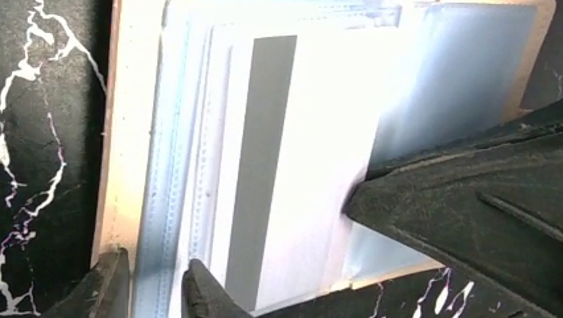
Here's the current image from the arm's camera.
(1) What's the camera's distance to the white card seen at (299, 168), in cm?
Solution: About 17.0 cm
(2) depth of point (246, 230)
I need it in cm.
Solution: About 16.6 cm
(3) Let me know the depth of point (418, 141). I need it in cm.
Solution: About 20.2 cm
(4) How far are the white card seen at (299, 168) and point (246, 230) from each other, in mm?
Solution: About 24 mm
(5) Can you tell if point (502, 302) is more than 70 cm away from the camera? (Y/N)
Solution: N
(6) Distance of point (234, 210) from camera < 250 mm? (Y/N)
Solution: Y
